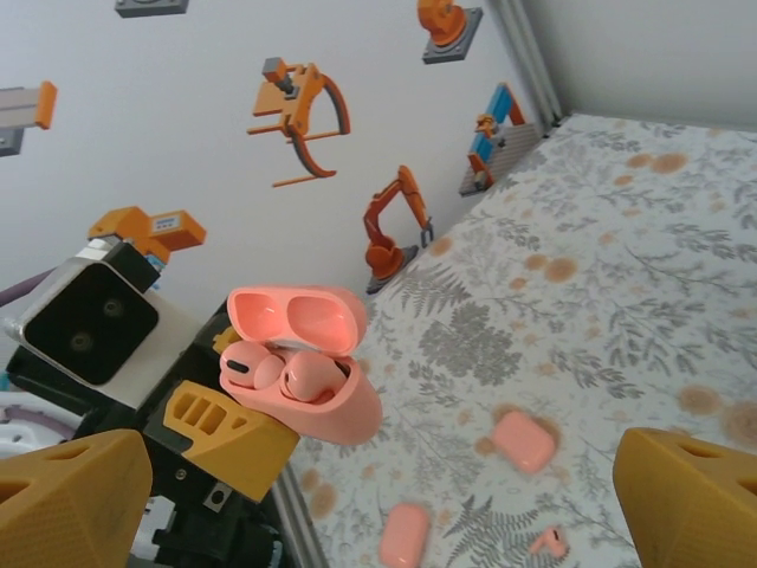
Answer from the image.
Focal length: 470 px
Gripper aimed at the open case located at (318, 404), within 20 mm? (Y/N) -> N
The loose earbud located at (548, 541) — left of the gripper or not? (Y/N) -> N
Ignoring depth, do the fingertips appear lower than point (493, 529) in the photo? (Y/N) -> N
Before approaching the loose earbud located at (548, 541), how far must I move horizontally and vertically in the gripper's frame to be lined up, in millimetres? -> 140 mm right; 293 mm down
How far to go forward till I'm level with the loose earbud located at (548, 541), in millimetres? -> 183 mm
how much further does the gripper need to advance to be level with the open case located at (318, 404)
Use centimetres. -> 4.2 cm
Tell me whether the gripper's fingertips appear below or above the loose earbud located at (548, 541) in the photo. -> above
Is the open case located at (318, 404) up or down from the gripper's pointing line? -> down
